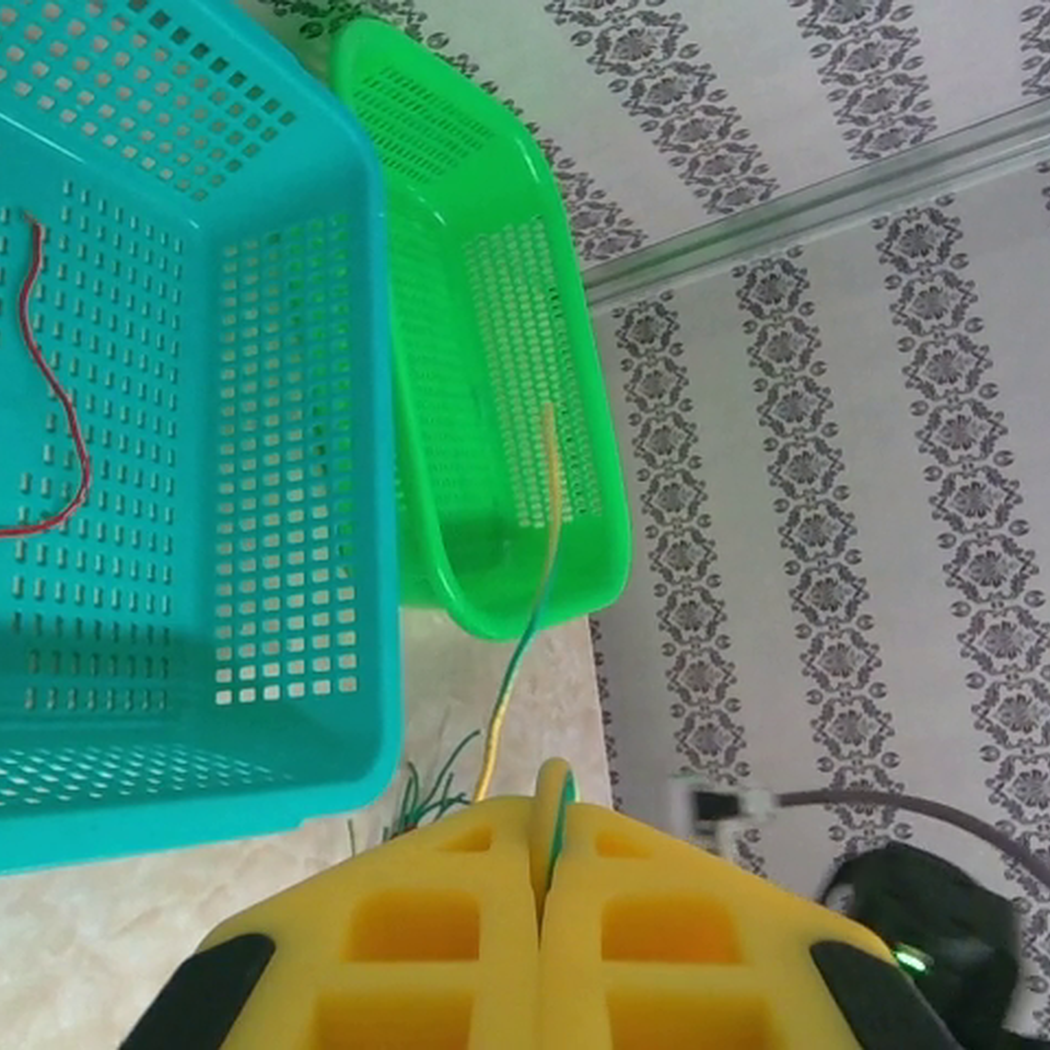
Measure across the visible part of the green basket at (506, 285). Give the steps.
Actual span ≈ 36.9 cm
Edge pixels: (447, 63), (525, 622)
Span in the image = sqrt((525 - 447)^2 + (622 - 63)^2) = 564 px
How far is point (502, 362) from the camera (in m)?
0.701
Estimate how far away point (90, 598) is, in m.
0.380
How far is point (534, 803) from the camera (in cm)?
8.8
